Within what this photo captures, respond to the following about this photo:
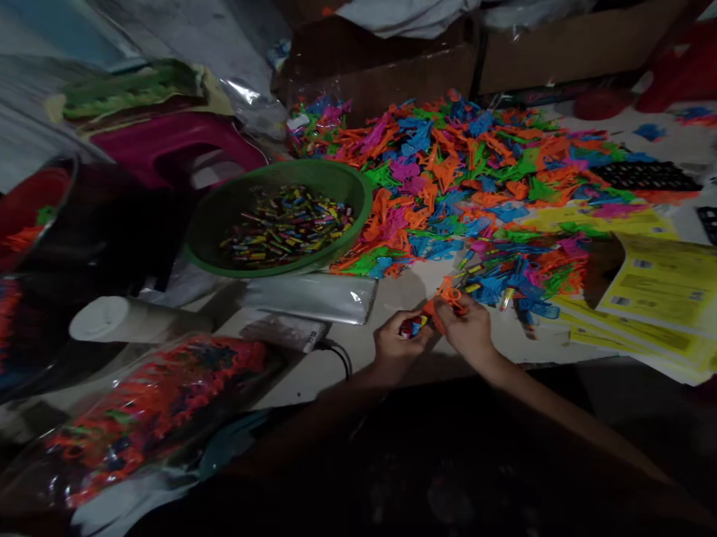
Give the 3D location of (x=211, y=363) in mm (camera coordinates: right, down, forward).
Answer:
(-200, 176, 357)

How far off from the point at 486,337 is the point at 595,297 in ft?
0.88

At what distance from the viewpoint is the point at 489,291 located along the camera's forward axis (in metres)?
0.38

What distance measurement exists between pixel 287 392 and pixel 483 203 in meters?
0.61

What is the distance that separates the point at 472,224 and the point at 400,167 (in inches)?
8.34

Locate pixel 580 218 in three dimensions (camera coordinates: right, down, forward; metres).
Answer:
(0.451, -0.134, 0.428)

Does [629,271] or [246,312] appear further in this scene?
[246,312]

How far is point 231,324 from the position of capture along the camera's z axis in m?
0.50

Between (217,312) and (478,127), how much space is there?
0.73 m

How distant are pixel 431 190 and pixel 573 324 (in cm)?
40.6

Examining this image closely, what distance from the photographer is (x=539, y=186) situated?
0.45 metres

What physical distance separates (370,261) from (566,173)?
18.94 inches

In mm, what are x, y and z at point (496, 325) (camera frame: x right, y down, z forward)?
(237, 130, 376)

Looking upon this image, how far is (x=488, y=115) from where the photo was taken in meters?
0.68

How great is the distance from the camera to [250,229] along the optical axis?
527 millimetres

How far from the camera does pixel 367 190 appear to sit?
16.24 inches

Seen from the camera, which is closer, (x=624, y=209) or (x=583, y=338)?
(x=583, y=338)

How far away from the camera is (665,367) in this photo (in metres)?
0.29

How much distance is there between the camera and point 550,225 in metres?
0.43

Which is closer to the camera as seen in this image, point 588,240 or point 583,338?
point 583,338

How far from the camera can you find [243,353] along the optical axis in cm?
36.0
